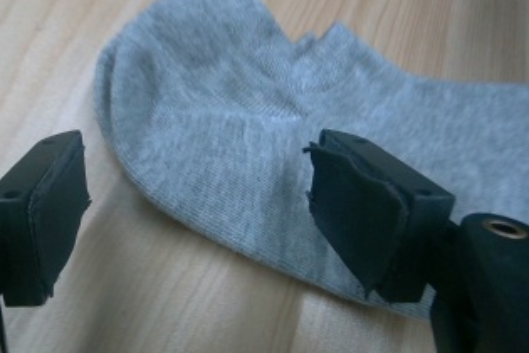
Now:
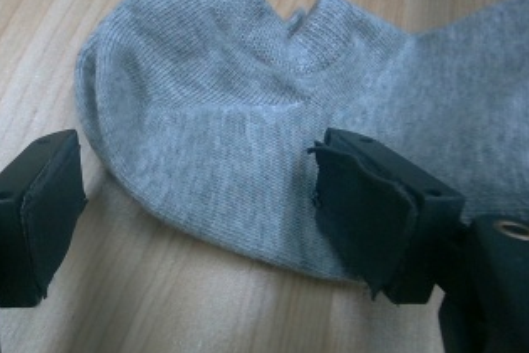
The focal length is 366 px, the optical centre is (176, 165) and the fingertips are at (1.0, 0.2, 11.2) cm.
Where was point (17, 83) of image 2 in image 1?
[81, 90]
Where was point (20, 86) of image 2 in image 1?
[84, 93]
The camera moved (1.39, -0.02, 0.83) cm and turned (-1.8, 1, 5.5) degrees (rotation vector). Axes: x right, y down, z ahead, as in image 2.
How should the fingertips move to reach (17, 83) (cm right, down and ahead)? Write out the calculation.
Same point in image 1: (81, 90)
Lens distortion: small
Corrected for the turn = (81, 90) rotated by (1.8, -1, -5.5) degrees = (66, 87)
Shift in x = 66 - 17 = 49 px
Pixels from centre = 66 - 176 = -110 px
Depth = (focal length × move right - pixels from centre × move ahead) / shift = (366 × 1.39 - (-110) × 0.83) / 49 = (508.74 - (-91.3)) / 49 = 600.04 / 49 = 12.2 cm
Right of the camera = (x - centre x) × depth / focal length = (17 - 176) × 12.2 / 366 = -5.3 cm
Down from the camera = (y - centre y) × depth / focal length = (83 - 165) × 12.2 / 366 = -2.7 cm
Offset = (right, down, depth) - fingertips = (-5.3, -2.7, 12.2) - (1.0, 0.2, 11.2) = (-6.3, -2.9, 1.0) cm
Between the fingers? no
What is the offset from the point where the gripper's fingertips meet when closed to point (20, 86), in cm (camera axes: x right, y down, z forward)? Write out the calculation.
Same point in image 1: (84, 93)
Lens distortion: small
Corrected for the turn = (84, 93) rotated by (1.8, -1, -5.5) degrees = (69, 90)
Shift in x = 69 - 20 = 49 px
Pixels from centre = 69 - 176 = -107 px
Depth = (focal length × move right - pixels from centre × move ahead) / shift = (366 × 1.39 - (-107) × 0.83) / 49 = (508.74 - (-88.81)) / 49 = 597.55 / 49 = 12.2 cm
Right of the camera = (x - centre x) × depth / focal length = (20 - 176) × 12.2 / 366 = -5.2 cm
Down from the camera = (y - centre y) × depth / focal length = (86 - 165) × 12.2 / 366 = -2.6 cm
Offset = (right, down, depth) - fingertips = (-5.2, -2.6, 12.2) - (1.0, 0.2, 11.2) = (-6.2, -2.8, 1.0) cm
Between the fingers? no
